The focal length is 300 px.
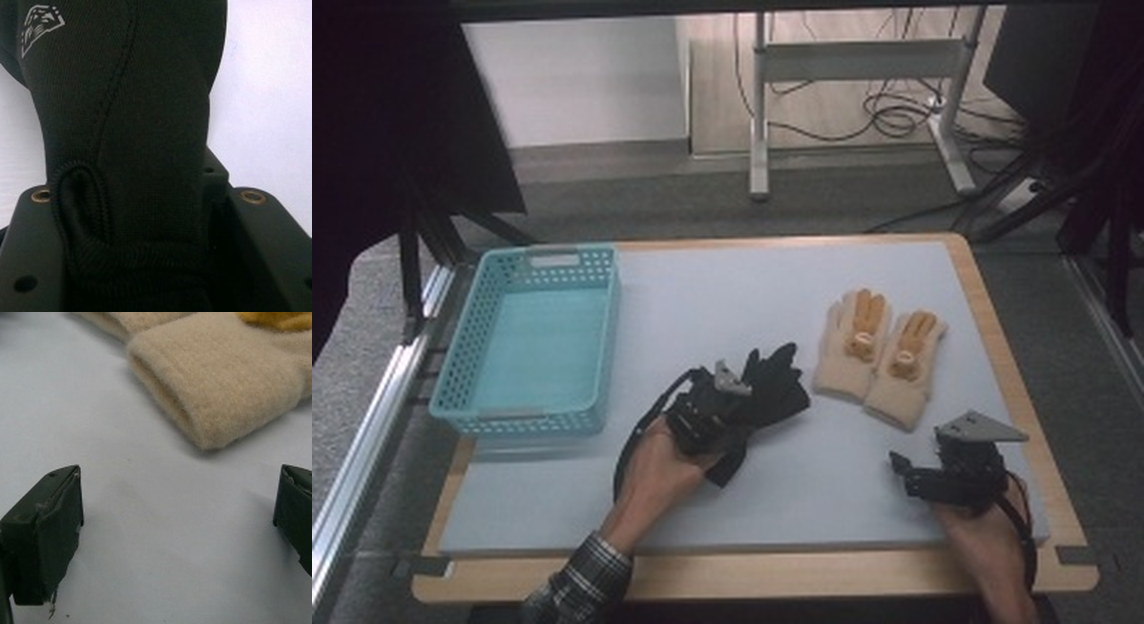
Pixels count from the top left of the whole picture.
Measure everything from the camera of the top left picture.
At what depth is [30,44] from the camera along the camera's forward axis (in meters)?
0.078

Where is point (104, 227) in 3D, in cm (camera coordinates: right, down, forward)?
(-1.2, 1.6, 6.6)

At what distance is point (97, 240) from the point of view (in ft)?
0.212

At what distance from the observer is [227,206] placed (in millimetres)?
83

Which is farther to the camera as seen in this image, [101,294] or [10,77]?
[10,77]

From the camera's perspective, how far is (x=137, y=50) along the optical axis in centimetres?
7.5

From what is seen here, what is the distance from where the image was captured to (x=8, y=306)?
4.6 cm

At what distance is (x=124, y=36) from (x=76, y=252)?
0.173ft

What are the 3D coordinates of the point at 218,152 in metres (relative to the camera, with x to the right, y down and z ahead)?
(0.028, -0.002, 0.145)

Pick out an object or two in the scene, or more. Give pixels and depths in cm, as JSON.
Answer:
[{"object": "black glove", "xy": [130, 97], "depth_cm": 7.2}]

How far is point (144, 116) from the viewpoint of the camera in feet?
0.234

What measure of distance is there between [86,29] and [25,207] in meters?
0.049

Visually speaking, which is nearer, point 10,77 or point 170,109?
point 170,109

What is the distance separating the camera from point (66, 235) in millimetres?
65

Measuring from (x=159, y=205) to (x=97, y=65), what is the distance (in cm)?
3.7

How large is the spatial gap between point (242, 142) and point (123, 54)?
91 mm

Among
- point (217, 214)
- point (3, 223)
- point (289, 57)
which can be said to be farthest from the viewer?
point (289, 57)

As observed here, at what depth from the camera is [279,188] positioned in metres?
0.145
